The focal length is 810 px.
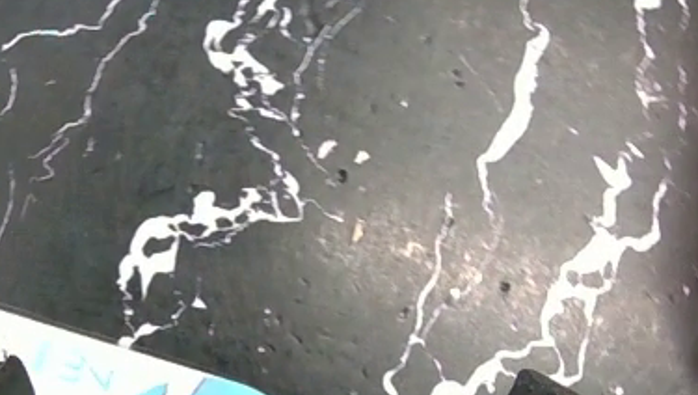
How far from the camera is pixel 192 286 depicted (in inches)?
10.08

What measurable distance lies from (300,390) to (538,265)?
0.087m

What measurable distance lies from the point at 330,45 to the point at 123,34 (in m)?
0.068

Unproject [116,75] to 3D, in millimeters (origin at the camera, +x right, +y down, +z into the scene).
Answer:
(-77, -40, 265)

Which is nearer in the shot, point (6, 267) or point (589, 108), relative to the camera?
point (6, 267)

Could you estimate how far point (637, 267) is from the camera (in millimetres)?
268

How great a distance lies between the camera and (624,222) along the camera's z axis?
0.270m

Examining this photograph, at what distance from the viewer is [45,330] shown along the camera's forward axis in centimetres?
24.8

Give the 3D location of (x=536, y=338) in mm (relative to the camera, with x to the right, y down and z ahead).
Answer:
(60, 46, 262)

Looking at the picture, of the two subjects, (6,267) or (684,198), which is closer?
(6,267)

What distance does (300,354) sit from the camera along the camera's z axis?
255 millimetres

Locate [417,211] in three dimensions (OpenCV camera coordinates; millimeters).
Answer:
(22, 5, 266)

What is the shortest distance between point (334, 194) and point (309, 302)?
36mm

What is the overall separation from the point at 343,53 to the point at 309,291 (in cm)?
7.9

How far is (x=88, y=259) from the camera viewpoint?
0.255 metres

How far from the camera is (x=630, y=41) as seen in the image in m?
0.280

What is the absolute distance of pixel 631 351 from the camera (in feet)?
0.866

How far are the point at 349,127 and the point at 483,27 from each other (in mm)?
55

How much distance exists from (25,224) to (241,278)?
0.073m

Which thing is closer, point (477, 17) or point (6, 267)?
point (6, 267)

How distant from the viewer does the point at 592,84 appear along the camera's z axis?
27.7 centimetres
